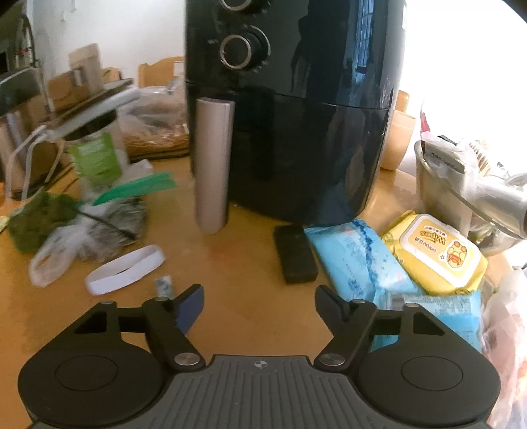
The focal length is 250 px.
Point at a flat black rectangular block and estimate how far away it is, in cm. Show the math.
Location: (295, 256)
Opposite edges: (278, 258), (311, 249)
Apparent span = sqrt((311 - 278)**2 + (258 - 249)**2) = 34 px
True span ~ 3.6 cm
Depth = focal length * true span / apparent span = 250 * 3.6 / 34 = 26.5 cm
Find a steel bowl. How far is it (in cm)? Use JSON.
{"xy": [428, 172], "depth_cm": 23.4}
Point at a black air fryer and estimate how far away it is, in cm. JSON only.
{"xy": [296, 115], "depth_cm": 20.2}
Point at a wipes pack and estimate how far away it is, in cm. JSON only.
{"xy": [438, 251], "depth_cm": 21.8}
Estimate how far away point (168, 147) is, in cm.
40.3
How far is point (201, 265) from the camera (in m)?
0.249
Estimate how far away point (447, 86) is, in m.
0.322
